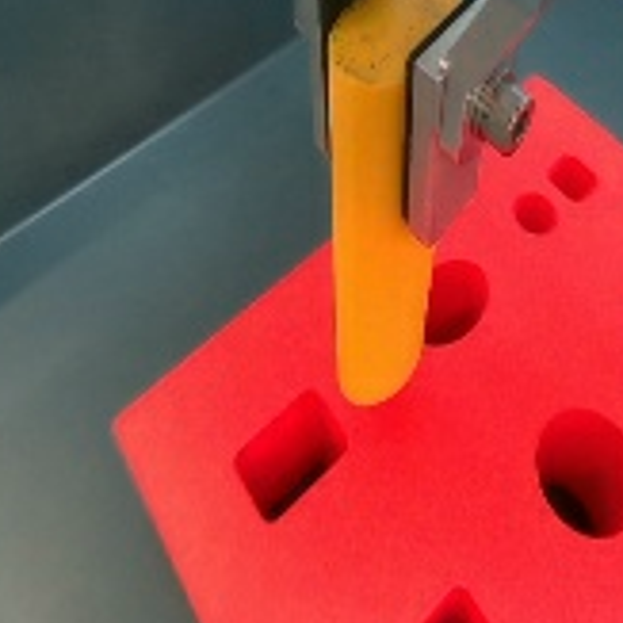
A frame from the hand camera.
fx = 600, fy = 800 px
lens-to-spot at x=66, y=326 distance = 30.3 cm
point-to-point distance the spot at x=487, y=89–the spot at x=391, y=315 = 7.0 cm
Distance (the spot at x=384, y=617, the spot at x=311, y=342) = 8.0 cm
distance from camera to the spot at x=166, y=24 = 33.7 cm
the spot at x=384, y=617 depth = 18.2 cm
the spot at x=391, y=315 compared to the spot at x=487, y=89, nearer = The spot at x=487, y=89
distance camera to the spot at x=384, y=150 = 12.8 cm
